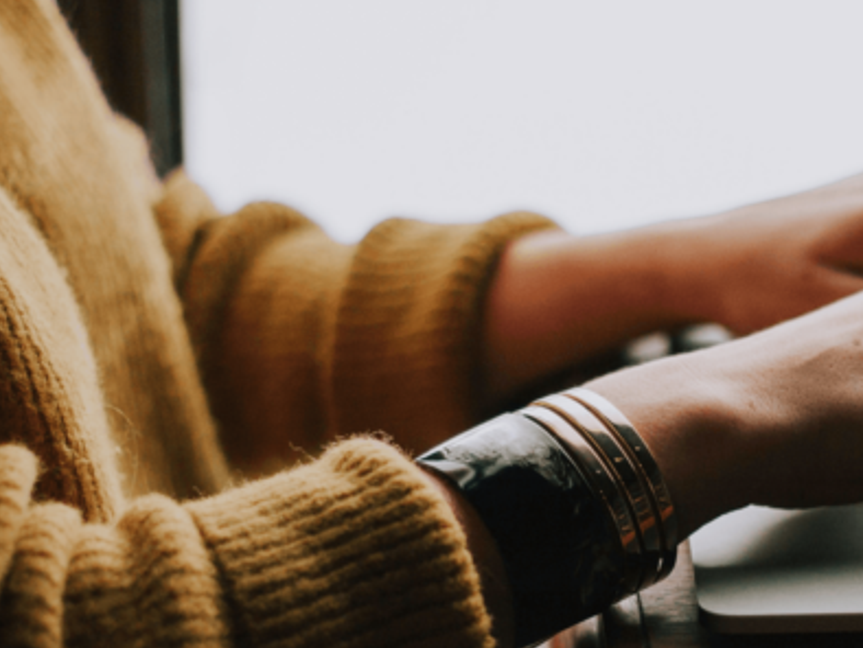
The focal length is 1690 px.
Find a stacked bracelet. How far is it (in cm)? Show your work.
Pixel: (566, 508)
Edge pixels: (511, 414), (616, 598)
Apparent span = sqrt((616 - 511)^2 + (598 - 414)^2) = 212 px
Actual span: about 5.9 cm
Distance = focal length * actual span / apparent span = 1690 * 5.9 / 212 = 47.0 cm
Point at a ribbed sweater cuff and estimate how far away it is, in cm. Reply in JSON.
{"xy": [358, 635], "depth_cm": 43.3}
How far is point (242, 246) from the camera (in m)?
0.678
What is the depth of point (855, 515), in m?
0.521
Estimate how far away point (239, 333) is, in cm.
66.1
